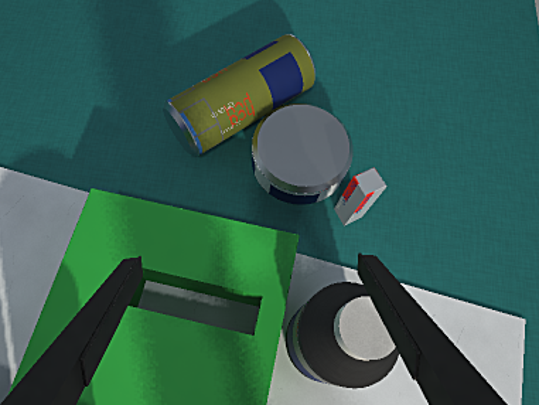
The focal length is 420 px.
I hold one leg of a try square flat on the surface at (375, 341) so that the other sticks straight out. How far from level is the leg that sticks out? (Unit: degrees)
90
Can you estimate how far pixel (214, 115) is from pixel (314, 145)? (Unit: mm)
86
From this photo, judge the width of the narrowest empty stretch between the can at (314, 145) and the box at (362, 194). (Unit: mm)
11
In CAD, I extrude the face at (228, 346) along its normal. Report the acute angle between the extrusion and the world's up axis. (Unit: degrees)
0
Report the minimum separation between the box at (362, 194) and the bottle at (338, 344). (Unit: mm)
67
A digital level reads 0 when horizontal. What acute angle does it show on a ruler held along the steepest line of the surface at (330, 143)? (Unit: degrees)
0
